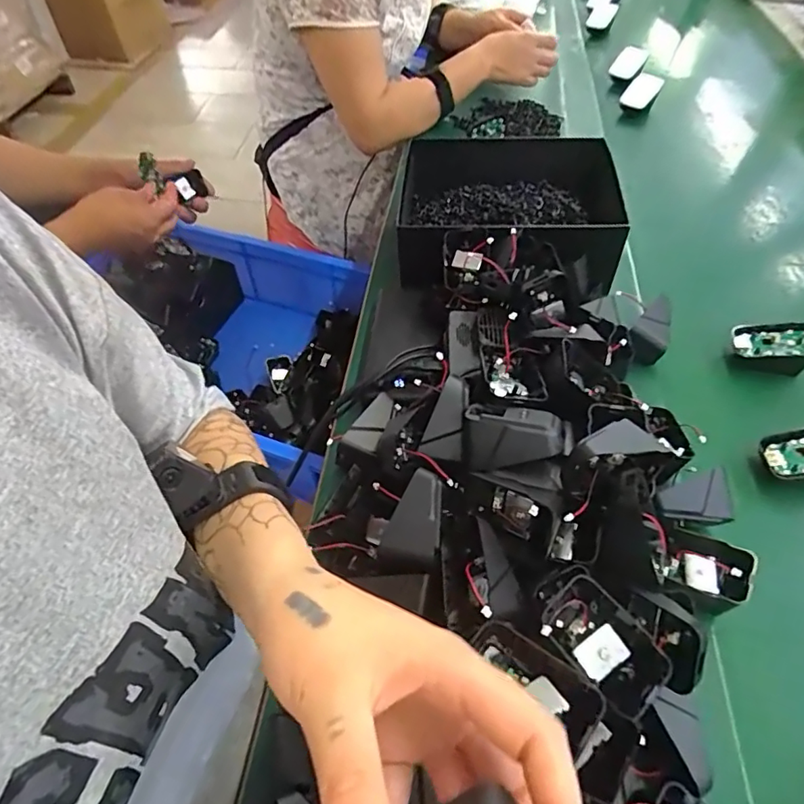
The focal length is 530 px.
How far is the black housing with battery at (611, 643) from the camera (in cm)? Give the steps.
Edges: (543, 583), (652, 692)
True size ≈ 8.8 cm
Size in the image = sqrt((652 - 543)^2 + (692 - 583)^2) = 154 px
Depth = focal length * true size / size in the image = 530 * 8.8 / 154 = 30.3 cm
